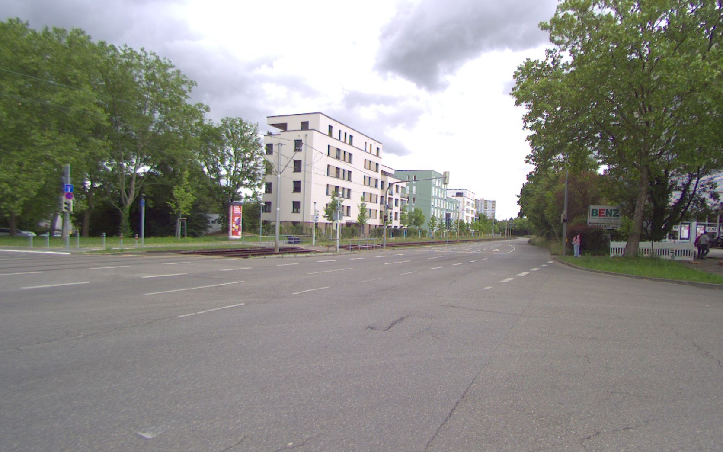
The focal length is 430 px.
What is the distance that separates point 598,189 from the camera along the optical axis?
2857 cm

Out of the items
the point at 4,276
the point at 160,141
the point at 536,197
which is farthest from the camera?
the point at 160,141

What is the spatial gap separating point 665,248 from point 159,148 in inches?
1963

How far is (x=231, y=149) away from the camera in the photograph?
180 ft

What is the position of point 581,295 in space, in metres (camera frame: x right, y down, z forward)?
(5.14, 1.56, 9.79)

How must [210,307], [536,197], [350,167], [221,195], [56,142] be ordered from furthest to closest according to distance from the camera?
[350,167] → [221,195] → [536,197] → [56,142] → [210,307]

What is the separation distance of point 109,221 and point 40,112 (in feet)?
88.2

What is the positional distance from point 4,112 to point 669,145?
40.9m

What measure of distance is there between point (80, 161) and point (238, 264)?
89.2 ft

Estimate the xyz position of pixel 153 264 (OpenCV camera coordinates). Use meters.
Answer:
(-7.48, 1.34, 15.46)

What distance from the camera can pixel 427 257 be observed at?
2238 cm

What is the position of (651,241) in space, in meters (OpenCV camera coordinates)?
(16.60, 0.83, 24.03)

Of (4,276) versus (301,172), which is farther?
(301,172)

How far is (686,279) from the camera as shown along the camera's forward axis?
14.2 m

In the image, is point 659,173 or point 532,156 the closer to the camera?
point 532,156

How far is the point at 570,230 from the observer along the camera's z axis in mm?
30310

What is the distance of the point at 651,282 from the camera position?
1327cm

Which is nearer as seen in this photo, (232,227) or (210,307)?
(210,307)

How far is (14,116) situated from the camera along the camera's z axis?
31.7m

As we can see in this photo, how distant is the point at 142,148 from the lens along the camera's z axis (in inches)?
1829

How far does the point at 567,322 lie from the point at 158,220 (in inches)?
2258

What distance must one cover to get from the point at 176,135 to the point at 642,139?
41762 mm

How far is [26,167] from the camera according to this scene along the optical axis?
1269 inches
